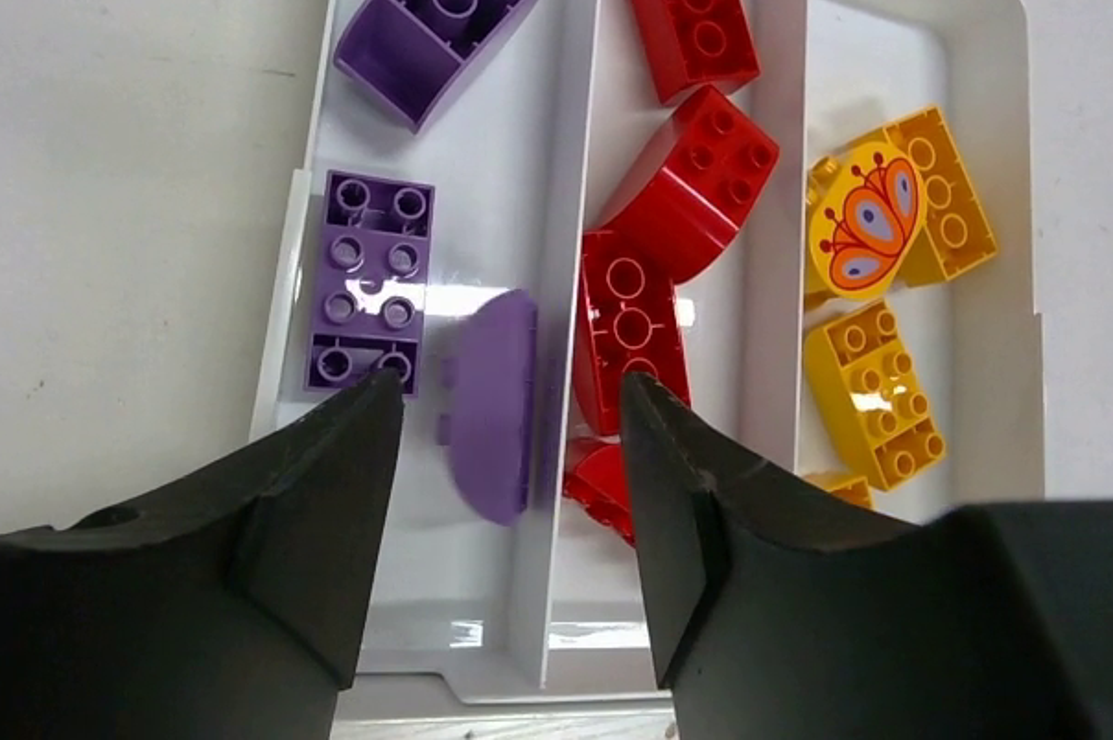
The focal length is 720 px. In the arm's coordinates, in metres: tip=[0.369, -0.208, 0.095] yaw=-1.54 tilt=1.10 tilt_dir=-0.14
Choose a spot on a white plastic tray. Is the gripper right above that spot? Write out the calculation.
White plastic tray: at (520, 615)
Where the gripper would land: (463, 400)
Gap right in the image ~ 0.022 m
Gap up in the image ~ -0.063 m
Image right, in the arm's axes = (cos(yaw), sin(yaw)) = (cos(-1.54), sin(-1.54)) = (0.031, -1.000)
Image up, in the arm's axes = (-sin(yaw), cos(yaw)) = (1.000, 0.031)
Move = gap right * image right + gap up * image up = 0.022 * (0.031, -1.000) + (-0.063) * (1.000, 0.031) = (-0.062, -0.024) m
Target = tip + move = (0.369, -0.208) + (-0.062, -0.024) = (0.307, -0.232) m
Length of the move = sqrt((-0.062)**2 + (-0.024)**2) = 0.066 m
Lined up (within 0.02 m)? 0.066 >= 0.02, so no
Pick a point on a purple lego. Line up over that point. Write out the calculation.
Purple lego: at (452, 4)
Where the gripper would land: (463, 400)
Gap right in the image ~ -0.008 m
Gap up in the image ~ 0.111 m
Image right, in the arm's axes = (cos(yaw), sin(yaw)) = (cos(-1.54), sin(-1.54)) = (0.031, -1.000)
Image up, in the arm's axes = (-sin(yaw), cos(yaw)) = (1.000, 0.031)
Move = gap right * image right + gap up * image up = -0.008 * (0.031, -1.000) + 0.111 * (1.000, 0.031) = (0.111, 0.011) m
Target = tip + move = (0.369, -0.208) + (0.111, 0.011) = (0.480, -0.197) m
Length of the move = sqrt(0.111**2 + 0.011**2) = 0.112 m
Lined up already (within 0.02 m)? 0.112 >= 0.02, so no
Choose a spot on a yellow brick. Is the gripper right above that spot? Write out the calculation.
Yellow brick: at (868, 394)
Where the gripper would land: (463, 400)
Gap right in the image ~ 0.147 m
Gap up in the image ~ 0.003 m
Image right, in the arm's axes = (cos(yaw), sin(yaw)) = (cos(-1.54), sin(-1.54)) = (0.031, -1.000)
Image up, in the arm's axes = (-sin(yaw), cos(yaw)) = (1.000, 0.031)
Move = gap right * image right + gap up * image up = 0.147 * (0.031, -1.000) + 0.003 * (1.000, 0.031) = (0.008, -0.147) m
Target = tip + move = (0.369, -0.208) + (0.008, -0.147) = (0.377, -0.355) m
Length of the move = sqrt(0.008**2 + (-0.147)**2) = 0.147 m
Lined up (within 0.02 m)? 0.147 >= 0.02, so no
